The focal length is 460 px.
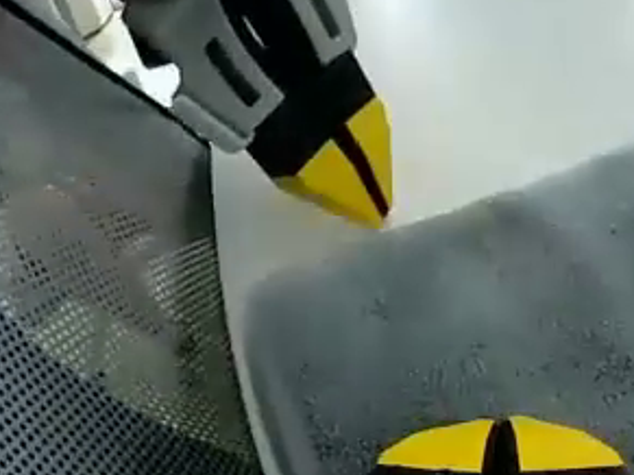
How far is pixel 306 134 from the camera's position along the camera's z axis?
0.554 feet

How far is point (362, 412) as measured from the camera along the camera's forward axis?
0.150 meters

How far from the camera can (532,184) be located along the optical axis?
18.1 cm

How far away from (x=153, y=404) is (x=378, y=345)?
0.276 feet

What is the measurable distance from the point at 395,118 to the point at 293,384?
5.89 inches

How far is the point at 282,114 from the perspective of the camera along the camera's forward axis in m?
0.165

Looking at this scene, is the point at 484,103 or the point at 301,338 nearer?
the point at 301,338

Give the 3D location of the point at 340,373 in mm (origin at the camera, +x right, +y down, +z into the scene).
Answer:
(7, 48, 162)

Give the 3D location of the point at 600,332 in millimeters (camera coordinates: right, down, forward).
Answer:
(90, 33, 128)

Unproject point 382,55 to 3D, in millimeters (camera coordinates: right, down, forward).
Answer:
(38, -121, 291)

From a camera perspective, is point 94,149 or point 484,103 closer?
point 94,149

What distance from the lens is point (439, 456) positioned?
0.285 ft

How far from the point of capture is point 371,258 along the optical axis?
0.614 feet

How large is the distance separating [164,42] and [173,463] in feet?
0.426

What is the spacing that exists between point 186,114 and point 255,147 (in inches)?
1.15

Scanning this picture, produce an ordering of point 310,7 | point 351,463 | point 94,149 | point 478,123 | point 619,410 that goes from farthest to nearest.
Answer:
point 478,123, point 94,149, point 310,7, point 351,463, point 619,410

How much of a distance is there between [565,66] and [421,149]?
11.0 centimetres

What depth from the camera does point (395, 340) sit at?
161 mm

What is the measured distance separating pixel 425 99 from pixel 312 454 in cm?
19.1

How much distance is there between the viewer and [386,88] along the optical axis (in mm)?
264

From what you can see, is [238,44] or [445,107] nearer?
[238,44]

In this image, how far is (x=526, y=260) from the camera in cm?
15.7

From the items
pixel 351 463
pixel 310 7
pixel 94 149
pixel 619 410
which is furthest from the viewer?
pixel 94 149
